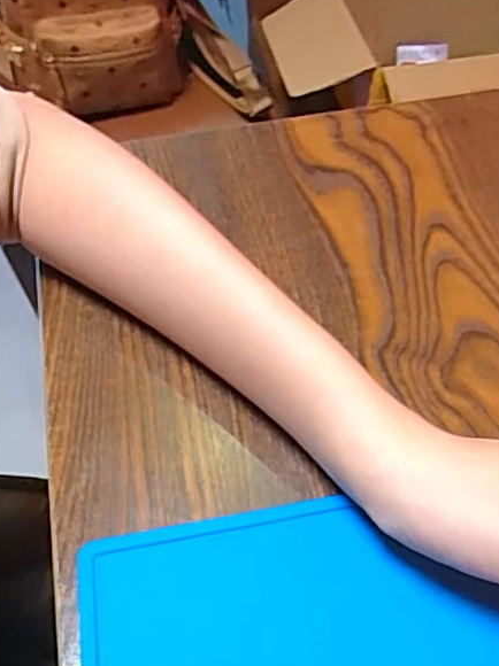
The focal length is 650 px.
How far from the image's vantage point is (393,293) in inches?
12.62

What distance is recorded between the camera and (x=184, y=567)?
0.237 meters

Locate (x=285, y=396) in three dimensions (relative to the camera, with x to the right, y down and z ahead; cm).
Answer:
(1.4, 2.5, 23.9)

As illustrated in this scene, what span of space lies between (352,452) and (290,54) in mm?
821

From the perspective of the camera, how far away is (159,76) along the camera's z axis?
0.958 meters

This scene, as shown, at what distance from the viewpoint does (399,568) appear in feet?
0.751

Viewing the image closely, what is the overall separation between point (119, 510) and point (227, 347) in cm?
7.7

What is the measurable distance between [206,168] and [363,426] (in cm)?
22.2

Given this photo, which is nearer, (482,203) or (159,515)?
(159,515)

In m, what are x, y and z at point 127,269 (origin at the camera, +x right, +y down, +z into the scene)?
(-0.049, -0.023, 0.282)

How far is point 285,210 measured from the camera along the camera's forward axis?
14.36 inches

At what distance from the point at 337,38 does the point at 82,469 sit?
0.806 m

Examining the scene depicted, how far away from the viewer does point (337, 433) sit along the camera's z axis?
219mm

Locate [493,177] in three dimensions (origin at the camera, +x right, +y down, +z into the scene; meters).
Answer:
(0.137, -0.083, 0.372)

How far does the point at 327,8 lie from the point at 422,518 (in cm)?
86.0

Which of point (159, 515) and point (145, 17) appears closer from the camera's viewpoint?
point (159, 515)

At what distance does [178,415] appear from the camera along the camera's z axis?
28.1 centimetres

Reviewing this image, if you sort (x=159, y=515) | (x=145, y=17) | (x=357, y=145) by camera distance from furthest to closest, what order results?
(x=145, y=17) > (x=357, y=145) > (x=159, y=515)

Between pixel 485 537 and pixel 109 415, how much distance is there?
0.167 metres

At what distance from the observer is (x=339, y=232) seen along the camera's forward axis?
35.5cm

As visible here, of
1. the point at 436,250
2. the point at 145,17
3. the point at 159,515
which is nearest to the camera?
the point at 159,515

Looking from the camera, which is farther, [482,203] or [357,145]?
[357,145]

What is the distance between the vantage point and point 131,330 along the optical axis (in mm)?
315
